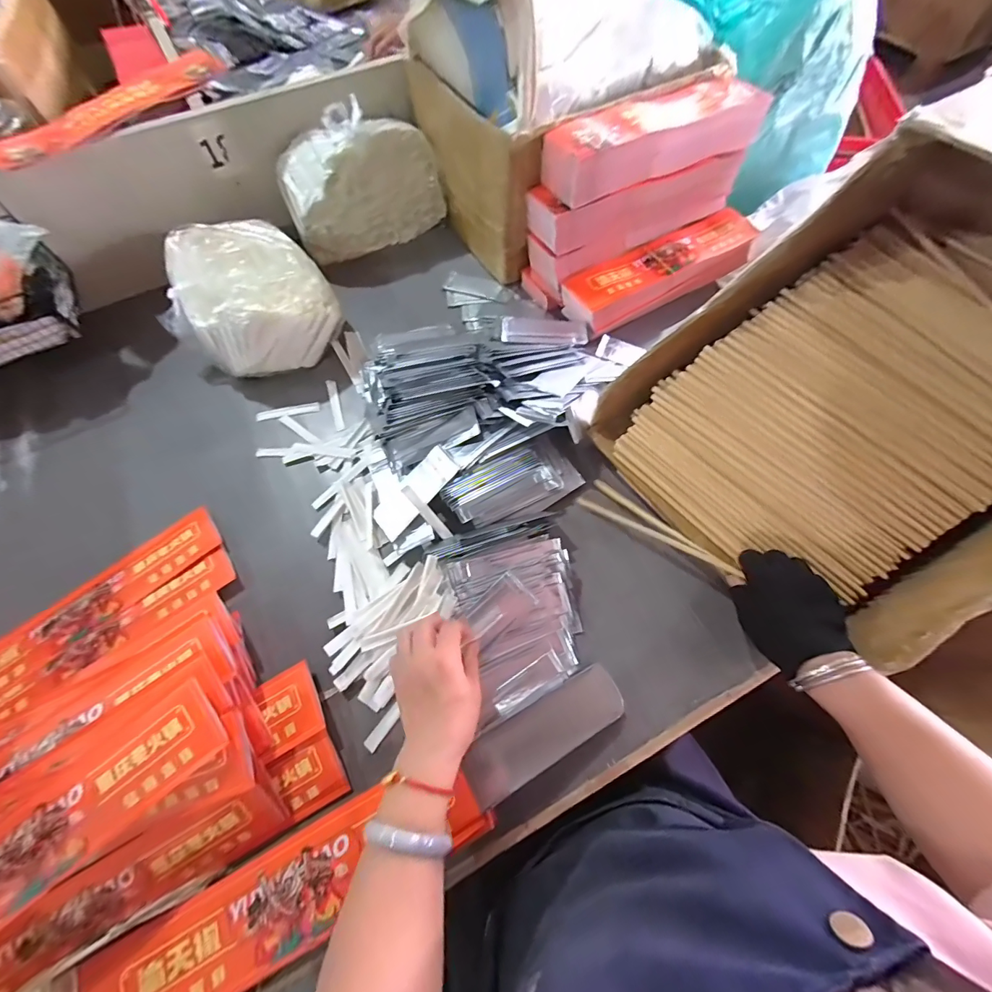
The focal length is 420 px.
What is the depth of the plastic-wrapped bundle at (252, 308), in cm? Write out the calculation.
Edges: (167, 314), (343, 315)
Actual size ≈ 26.5 cm
Size in the image = sqrt((343 - 167)^2 + (315 - 314)^2) = 176 px
Distance = focal length * actual size / size in the image = 420 * 26.5 / 176 = 63.2 cm
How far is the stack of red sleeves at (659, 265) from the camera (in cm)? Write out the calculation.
Edges: (564, 316), (757, 232)
Actual size ≈ 33.7 cm
Size in the image = sqrt((757 - 564)^2 + (316 - 232)^2) = 210 px
Distance = focal length * actual size / size in the image = 420 * 33.7 / 210 = 67.4 cm
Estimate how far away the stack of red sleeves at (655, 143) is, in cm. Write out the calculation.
Edges: (540, 175), (771, 95)
Actual size ≈ 34.0 cm
Size in the image = sqrt((771 - 540)^2 + (175 - 95)^2) = 244 px
Distance = focal length * actual size / size in the image = 420 * 34.0 / 244 = 58.5 cm
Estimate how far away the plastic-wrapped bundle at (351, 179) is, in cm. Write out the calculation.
Edges: (330, 104), (389, 247)
Actual size ≈ 25.9 cm
Size in the image = sqrt((389 - 330)^2 + (247 - 104)^2) = 155 px
Distance = focal length * actual size / size in the image = 420 * 25.9 / 155 = 70.2 cm
